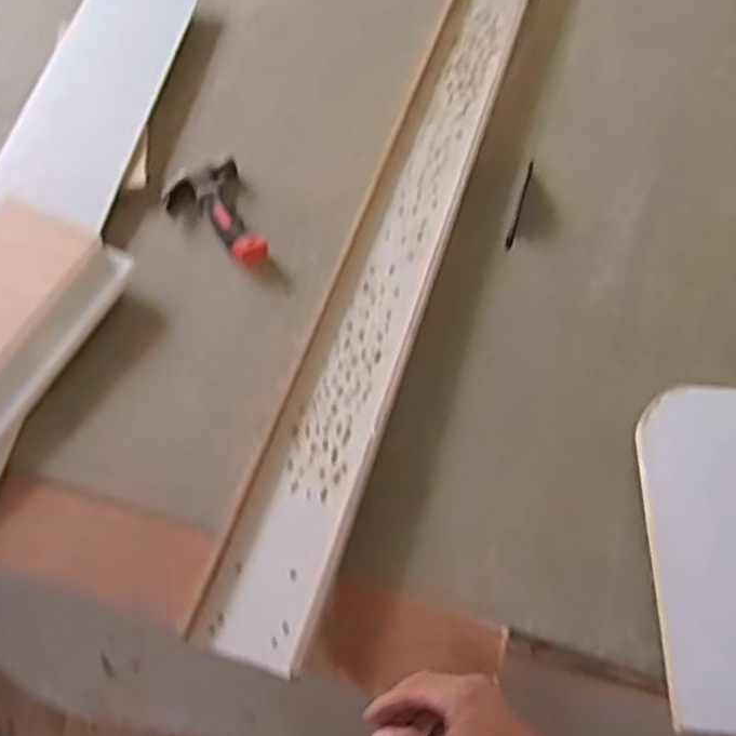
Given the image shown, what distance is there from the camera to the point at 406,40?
1078 millimetres

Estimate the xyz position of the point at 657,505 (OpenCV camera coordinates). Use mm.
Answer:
(276, 131, 753)

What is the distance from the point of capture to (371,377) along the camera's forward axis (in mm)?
819

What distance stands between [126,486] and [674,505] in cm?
53.0

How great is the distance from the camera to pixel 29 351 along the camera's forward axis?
0.800 meters

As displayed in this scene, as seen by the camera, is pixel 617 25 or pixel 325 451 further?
pixel 617 25

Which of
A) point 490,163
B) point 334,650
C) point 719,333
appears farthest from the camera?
point 490,163

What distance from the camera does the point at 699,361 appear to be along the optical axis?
88.0 centimetres

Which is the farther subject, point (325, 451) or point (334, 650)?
point (325, 451)

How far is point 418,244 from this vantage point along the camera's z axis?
0.917m

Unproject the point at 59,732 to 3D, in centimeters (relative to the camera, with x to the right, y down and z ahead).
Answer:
(-53.7, 63.5, 137.6)

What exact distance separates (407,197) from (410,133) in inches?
4.18

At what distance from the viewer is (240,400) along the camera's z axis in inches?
31.80

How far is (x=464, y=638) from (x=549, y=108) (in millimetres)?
716

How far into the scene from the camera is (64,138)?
92.5cm

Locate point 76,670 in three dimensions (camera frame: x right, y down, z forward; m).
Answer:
(-0.486, 0.503, 1.311)

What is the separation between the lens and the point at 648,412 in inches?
31.14

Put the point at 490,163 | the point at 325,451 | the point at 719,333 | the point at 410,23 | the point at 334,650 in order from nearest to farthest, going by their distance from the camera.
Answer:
the point at 334,650, the point at 325,451, the point at 719,333, the point at 490,163, the point at 410,23

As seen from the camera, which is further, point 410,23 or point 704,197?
point 410,23

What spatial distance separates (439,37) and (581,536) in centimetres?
71.9

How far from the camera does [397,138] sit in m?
0.996

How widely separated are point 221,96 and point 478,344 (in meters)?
0.490

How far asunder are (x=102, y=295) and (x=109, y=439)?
165 mm
